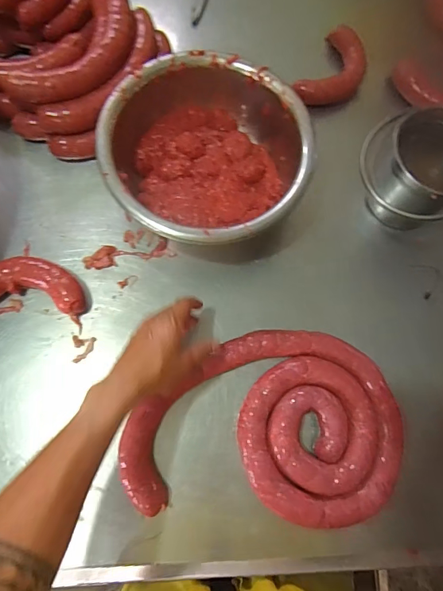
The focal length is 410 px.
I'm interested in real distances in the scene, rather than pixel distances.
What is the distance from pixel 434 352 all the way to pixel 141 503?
0.471 meters

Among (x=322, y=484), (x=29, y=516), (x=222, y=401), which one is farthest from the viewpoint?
(x=222, y=401)

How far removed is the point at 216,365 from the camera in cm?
54.4

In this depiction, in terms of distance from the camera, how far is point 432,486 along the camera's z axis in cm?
62.4

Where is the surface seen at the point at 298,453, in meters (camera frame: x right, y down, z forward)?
(0.097, 0.201, 0.516)

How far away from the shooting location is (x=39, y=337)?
0.566m

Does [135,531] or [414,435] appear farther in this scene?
[414,435]

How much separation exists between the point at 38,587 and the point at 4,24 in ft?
2.505

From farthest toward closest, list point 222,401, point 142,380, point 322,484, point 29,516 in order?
point 222,401 → point 322,484 → point 142,380 → point 29,516

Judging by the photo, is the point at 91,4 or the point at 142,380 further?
the point at 91,4

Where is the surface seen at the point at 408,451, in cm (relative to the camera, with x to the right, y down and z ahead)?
(30.1, 25.0, 65.3)

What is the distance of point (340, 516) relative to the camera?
50.4cm

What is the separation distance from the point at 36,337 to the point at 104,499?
0.236 m

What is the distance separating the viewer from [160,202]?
23.48 inches

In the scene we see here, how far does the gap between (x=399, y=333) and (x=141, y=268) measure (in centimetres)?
42.2

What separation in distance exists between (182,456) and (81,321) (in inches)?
9.22

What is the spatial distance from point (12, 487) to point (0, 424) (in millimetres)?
252

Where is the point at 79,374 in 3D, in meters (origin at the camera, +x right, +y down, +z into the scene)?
(-0.194, 0.108, 0.555)

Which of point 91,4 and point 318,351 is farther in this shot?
point 91,4

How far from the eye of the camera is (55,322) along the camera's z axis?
1.879 feet

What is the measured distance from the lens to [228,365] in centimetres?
54.9

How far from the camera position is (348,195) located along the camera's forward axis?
2.187 ft

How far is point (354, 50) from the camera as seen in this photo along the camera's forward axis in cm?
69.6
